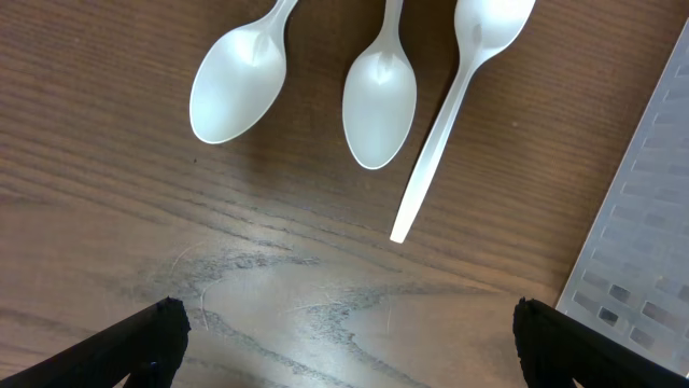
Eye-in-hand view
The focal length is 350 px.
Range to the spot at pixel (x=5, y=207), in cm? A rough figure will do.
18 cm
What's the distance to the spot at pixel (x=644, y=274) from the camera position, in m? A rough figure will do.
0.17 m
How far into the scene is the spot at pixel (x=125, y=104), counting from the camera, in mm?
174 mm
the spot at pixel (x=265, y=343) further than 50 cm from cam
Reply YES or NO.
NO
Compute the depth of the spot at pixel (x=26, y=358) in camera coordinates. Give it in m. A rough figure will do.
0.19 m
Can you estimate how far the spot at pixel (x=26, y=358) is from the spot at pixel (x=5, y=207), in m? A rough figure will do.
0.09 m
